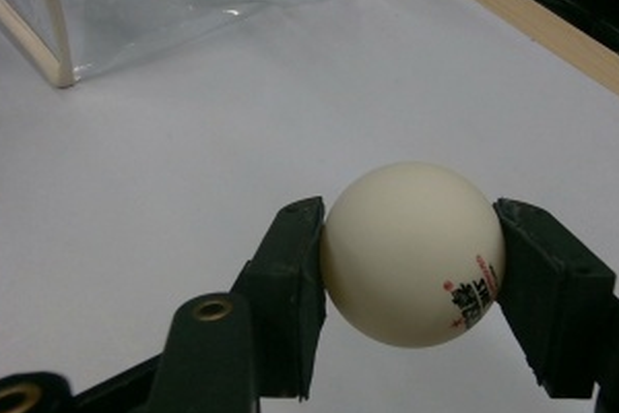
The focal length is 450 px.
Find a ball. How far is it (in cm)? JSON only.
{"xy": [413, 252], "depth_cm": 7.9}
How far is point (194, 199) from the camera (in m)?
0.24
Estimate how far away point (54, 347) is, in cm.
19.0
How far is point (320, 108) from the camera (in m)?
0.30
